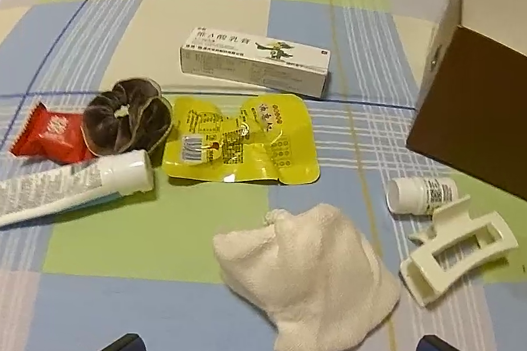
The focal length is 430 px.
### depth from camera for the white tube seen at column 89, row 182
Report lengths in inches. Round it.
The white tube seen at column 89, row 182 sits about 10 in away.

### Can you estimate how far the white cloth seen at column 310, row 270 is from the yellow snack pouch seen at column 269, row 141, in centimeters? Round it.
About 13 cm, straight-line.

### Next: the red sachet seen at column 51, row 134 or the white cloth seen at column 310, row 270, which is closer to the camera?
The white cloth is the nearer one.

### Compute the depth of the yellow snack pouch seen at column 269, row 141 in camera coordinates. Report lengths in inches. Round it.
Somewhere near 12 in.

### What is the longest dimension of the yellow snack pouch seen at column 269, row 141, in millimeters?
That's around 104 mm.

